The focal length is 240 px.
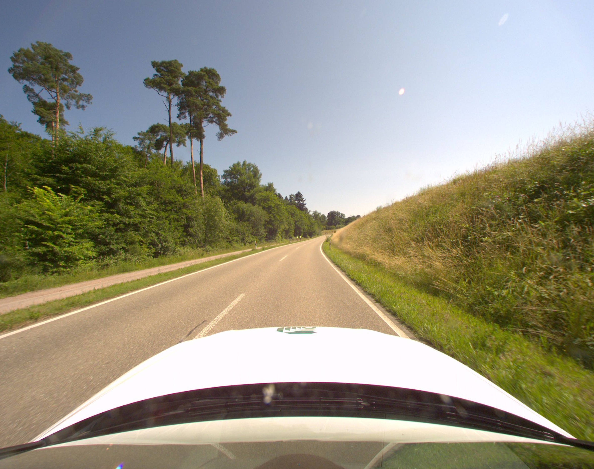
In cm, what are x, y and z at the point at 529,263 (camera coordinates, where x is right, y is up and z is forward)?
(495, -61, 525)

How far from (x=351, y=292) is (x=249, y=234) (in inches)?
1669

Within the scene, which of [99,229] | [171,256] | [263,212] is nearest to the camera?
[99,229]

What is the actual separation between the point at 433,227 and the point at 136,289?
11.6 meters

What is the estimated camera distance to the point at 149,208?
1971cm

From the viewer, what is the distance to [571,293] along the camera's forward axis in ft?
12.4

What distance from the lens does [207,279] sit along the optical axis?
8577 millimetres

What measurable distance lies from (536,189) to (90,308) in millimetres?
12254

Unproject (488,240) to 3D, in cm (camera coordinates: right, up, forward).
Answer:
(531, -18, 680)

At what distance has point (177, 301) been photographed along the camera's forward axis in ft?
18.7

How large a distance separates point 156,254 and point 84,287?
1039 centimetres

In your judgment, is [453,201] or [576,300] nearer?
[576,300]

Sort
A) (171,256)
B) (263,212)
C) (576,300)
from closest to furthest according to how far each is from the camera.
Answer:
(576,300) → (171,256) → (263,212)

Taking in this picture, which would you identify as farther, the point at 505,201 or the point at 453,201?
the point at 453,201

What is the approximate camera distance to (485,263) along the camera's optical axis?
5.83m

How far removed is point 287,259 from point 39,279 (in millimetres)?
11800

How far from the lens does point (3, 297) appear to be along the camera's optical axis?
8.85 metres

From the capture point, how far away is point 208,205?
3120 cm

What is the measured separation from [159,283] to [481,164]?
1578 cm

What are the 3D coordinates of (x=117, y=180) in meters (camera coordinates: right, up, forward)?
(-13.73, 4.11, 18.31)

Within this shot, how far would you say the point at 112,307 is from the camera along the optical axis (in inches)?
201

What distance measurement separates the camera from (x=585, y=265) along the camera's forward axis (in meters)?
4.37

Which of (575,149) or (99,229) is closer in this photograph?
(575,149)
